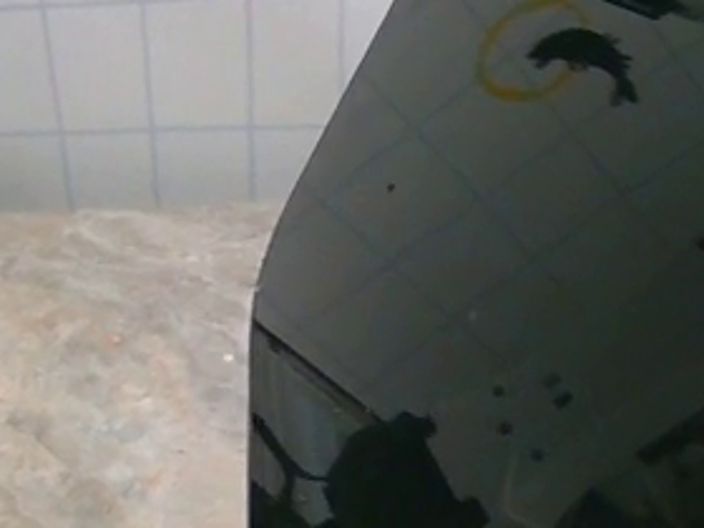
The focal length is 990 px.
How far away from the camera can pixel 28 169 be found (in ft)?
2.335

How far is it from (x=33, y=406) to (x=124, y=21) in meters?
0.296

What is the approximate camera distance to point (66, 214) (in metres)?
0.659

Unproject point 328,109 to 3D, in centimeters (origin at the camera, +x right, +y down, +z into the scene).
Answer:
(-1.8, -10.9, 72.7)

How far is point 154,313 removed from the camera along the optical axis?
0.561 metres

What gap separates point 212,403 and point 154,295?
10.7 cm

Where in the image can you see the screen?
[559,232]

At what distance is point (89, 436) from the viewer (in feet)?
1.536

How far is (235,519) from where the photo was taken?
42.5 cm

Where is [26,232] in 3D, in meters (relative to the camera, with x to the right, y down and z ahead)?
(-0.211, -0.020, 0.636)

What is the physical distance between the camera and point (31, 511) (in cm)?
42.2

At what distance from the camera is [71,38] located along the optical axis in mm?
670

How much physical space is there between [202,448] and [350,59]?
1.132 feet

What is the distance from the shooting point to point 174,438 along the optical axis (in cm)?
46.9
